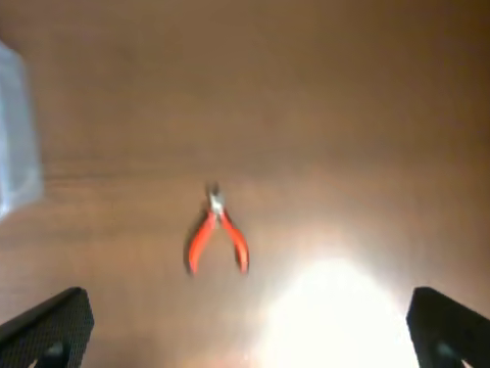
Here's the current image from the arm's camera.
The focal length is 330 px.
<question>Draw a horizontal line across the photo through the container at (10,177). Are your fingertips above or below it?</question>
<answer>below</answer>
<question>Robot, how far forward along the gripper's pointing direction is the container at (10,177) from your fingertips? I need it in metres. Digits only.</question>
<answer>0.201</answer>
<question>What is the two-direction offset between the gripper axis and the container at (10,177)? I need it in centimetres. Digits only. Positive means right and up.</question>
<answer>-21.5, -4.8</answer>
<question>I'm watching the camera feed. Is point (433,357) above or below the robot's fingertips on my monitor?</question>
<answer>below</answer>
